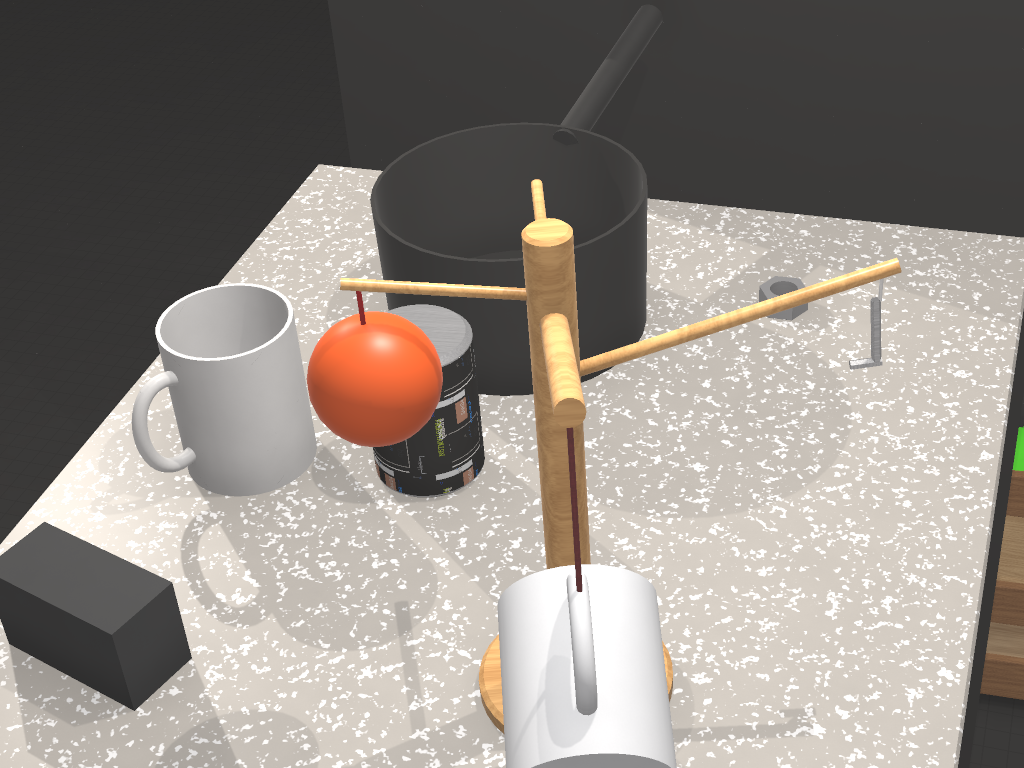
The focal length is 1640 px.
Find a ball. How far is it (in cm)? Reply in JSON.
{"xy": [374, 379], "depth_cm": 77.5}
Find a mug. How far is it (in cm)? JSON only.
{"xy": [584, 671], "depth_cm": 73.9}
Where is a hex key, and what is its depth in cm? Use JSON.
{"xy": [875, 339], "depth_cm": 80.8}
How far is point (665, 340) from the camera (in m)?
0.800
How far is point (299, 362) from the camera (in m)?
1.087
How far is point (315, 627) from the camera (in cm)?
99.6
